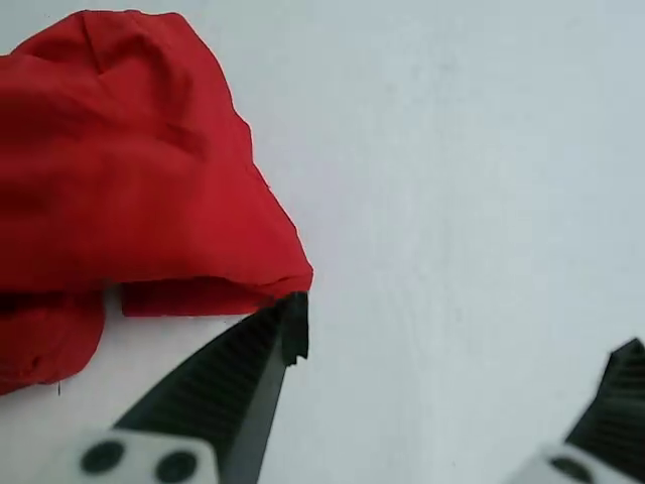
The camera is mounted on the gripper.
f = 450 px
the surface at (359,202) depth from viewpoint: 26.2 centimeters
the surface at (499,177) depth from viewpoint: 27.8 centimeters
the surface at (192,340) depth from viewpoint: 23.3 centimeters
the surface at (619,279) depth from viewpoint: 27.1 centimeters
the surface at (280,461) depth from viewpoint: 22.4 centimeters
